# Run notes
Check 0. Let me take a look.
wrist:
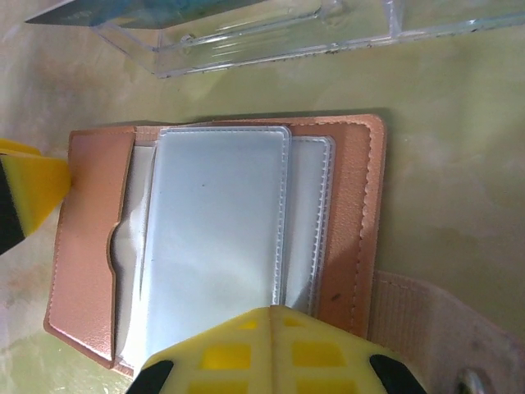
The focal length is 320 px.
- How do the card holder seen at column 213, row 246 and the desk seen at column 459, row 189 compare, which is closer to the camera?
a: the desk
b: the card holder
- a
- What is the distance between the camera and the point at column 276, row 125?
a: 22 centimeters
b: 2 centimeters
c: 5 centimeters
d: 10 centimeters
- d
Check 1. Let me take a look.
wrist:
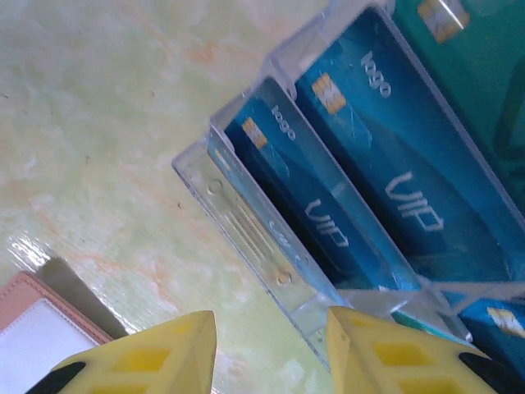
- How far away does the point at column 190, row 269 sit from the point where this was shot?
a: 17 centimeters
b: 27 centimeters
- a
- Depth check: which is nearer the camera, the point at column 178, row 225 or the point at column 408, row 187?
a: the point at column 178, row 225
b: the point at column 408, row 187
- b
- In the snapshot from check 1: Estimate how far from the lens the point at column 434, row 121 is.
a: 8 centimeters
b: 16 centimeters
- a
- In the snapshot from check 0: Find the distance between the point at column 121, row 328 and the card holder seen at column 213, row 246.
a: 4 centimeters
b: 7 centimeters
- b
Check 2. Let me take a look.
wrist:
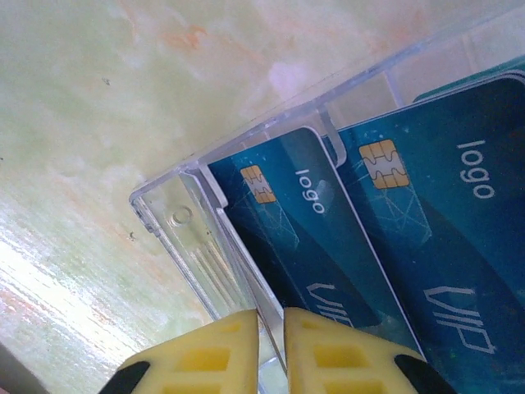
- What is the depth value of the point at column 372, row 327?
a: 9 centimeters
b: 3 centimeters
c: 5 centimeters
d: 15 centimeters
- a
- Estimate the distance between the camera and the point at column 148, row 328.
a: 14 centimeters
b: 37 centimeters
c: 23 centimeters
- a
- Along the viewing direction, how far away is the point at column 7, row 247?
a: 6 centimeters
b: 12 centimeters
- b
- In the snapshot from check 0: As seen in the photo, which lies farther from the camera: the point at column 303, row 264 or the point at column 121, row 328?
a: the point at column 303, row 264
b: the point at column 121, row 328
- b
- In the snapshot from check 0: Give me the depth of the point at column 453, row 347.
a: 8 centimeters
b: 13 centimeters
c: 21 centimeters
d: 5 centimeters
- a
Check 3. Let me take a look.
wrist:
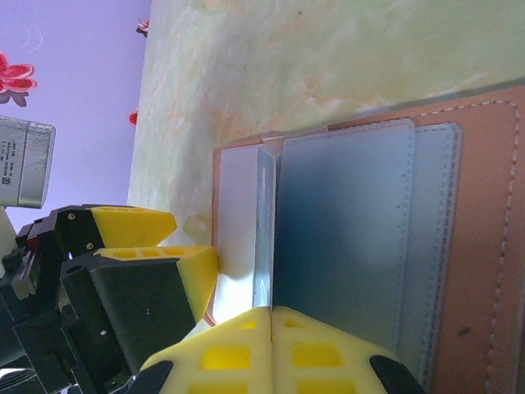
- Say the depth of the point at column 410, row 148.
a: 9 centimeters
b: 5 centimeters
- a
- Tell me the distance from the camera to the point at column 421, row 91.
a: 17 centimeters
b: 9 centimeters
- b
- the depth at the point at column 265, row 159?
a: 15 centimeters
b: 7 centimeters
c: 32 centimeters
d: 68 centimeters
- a
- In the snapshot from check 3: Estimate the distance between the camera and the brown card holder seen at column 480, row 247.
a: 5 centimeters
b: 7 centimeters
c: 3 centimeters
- b
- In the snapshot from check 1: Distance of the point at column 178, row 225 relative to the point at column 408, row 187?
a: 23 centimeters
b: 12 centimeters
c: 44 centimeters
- b
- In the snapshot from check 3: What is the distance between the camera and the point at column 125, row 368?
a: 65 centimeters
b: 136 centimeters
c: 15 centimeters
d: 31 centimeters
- c
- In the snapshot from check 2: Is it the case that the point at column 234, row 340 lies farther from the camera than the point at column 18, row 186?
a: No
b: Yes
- a
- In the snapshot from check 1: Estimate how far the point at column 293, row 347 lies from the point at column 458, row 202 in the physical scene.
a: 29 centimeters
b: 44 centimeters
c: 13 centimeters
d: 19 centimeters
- c
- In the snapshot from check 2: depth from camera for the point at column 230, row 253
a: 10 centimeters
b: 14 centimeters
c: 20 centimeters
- b
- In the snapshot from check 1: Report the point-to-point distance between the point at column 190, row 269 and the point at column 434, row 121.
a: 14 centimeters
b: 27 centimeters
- a
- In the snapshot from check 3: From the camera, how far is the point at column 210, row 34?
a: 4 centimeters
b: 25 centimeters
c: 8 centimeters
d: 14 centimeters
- b
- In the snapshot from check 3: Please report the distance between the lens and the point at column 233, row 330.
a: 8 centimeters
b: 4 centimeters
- a
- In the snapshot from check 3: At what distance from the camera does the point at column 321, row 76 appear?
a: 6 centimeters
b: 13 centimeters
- b
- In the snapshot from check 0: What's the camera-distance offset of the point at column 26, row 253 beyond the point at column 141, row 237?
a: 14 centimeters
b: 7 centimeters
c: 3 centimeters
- b
